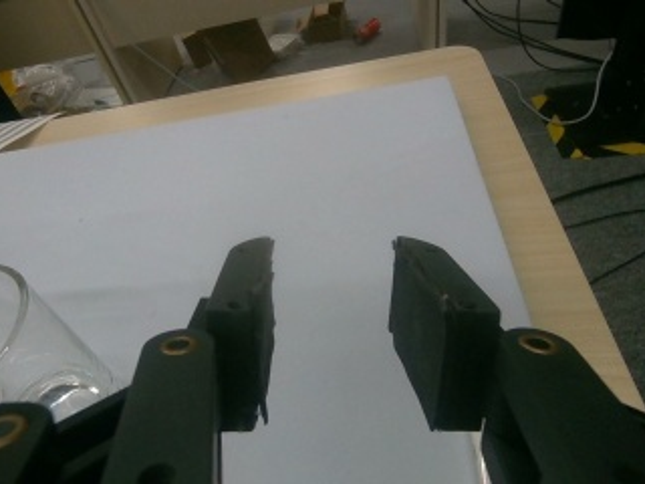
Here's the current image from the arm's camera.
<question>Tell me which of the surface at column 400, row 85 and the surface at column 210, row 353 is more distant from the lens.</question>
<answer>The surface at column 400, row 85</answer>
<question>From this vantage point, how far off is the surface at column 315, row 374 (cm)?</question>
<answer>20.6 cm</answer>
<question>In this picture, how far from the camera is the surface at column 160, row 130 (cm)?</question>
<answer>38.9 cm</answer>
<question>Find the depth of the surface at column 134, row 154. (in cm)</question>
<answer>37.0 cm</answer>
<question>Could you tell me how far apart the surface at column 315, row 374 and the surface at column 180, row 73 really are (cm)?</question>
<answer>221.3 cm</answer>
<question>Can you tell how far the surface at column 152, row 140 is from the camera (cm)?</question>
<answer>38.1 cm</answer>
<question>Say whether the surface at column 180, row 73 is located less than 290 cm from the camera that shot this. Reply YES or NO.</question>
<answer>YES</answer>
